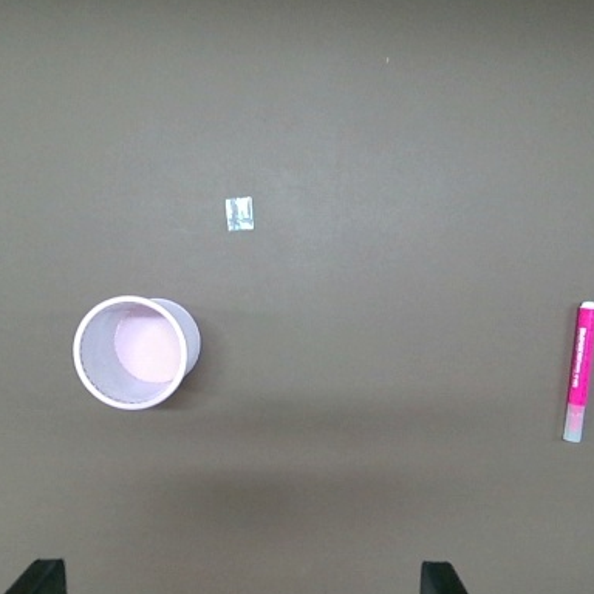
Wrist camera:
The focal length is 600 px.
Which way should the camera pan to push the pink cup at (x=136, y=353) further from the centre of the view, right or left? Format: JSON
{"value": "right"}

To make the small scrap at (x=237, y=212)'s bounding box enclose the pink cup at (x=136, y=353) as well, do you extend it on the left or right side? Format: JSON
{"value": "left"}

